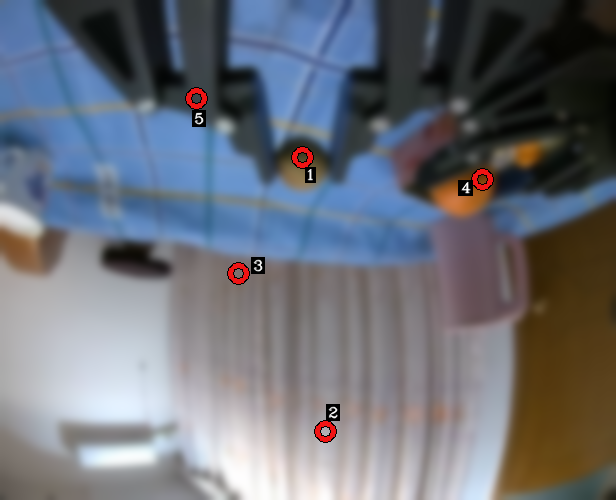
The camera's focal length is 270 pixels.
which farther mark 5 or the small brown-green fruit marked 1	the small brown-green fruit marked 1
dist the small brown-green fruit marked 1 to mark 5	55 mm
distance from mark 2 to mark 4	1417 mm
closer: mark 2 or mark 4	mark 4
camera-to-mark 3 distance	1805 mm
